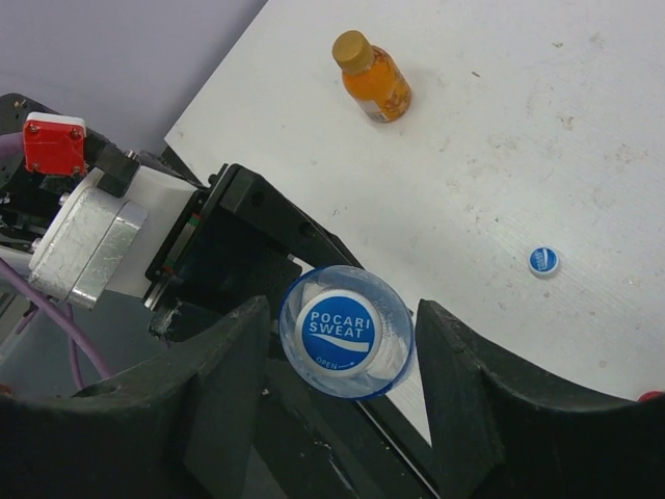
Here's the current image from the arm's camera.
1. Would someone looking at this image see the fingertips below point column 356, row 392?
No.
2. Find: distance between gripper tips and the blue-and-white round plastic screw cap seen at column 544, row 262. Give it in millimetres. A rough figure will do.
My estimate: 354mm.
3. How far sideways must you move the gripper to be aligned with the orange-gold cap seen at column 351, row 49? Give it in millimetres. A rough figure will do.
Just about 6mm to the right.
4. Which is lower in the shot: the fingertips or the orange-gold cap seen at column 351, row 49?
The fingertips are lower in the shot.
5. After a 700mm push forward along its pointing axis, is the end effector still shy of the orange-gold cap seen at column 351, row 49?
no
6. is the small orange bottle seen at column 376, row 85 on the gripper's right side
yes
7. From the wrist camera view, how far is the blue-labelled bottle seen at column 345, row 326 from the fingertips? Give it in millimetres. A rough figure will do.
Something like 45mm.
